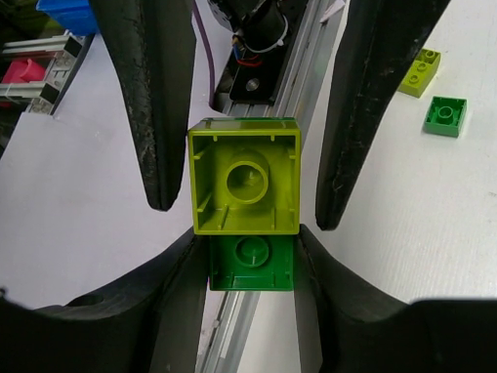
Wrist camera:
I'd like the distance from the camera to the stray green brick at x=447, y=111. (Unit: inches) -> 14.9 inches.
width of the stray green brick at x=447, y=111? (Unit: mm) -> 34 millimetres.
